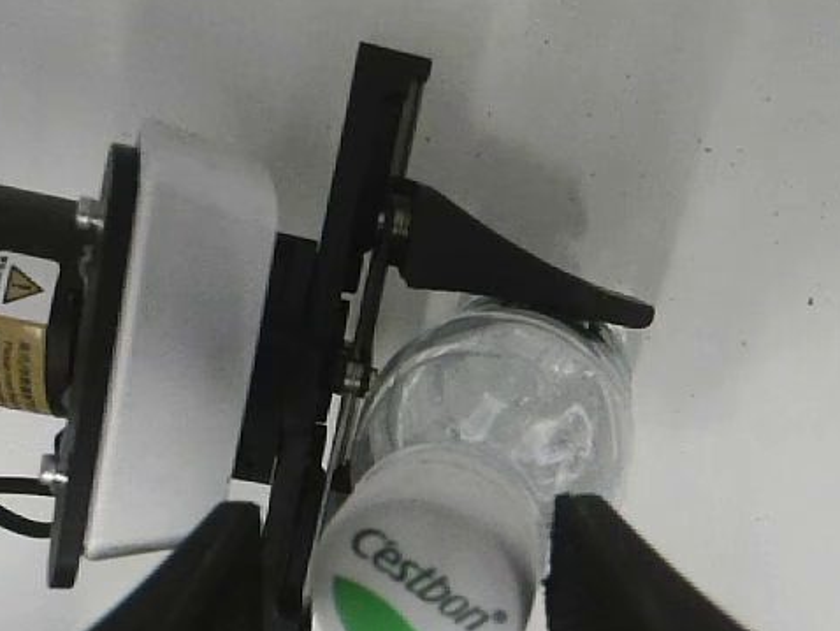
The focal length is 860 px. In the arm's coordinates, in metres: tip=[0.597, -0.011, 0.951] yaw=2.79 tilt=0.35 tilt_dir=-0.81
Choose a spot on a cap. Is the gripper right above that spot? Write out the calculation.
Cap: at (422, 594)
Where the gripper would land: (409, 561)
Gap right in the picture ≈ 0.004 m
Gap up in the picture ≈ -0.001 m
Picture right, in the arm's axes = (cos(yaw), sin(yaw)) = (cos(2.79), sin(2.79)) = (-0.939, 0.344)
Picture up, in the arm's axes = (-sin(yaw), cos(yaw)) = (-0.344, -0.939)
Move = gap right × picture right + gap up × picture up = 0.004 × (-0.939, 0.344) + (-0.001) × (-0.344, -0.939) = (-0.003, 0.002) m
Goal = tip + move = (0.597, -0.011) + (-0.003, 0.002) = (0.594, -0.009) m
Length of the move = √((-0.003)² + 0.002²) = 0.004 m
Lined up (within 0.02 m)? 0.004 < 0.02, so yes
